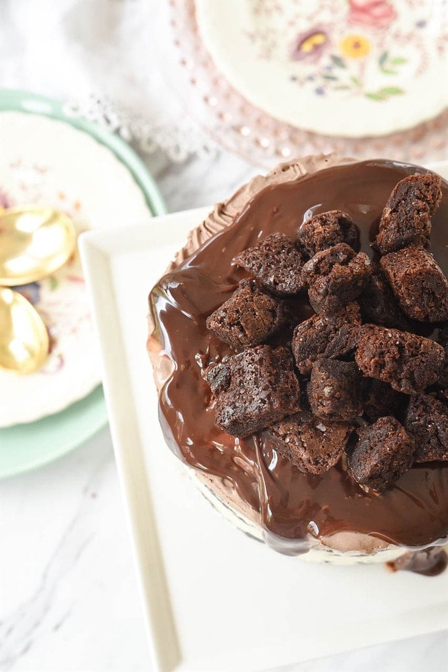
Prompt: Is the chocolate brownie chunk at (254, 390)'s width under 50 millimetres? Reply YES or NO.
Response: YES

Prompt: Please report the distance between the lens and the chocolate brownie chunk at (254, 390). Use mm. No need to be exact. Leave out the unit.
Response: 414

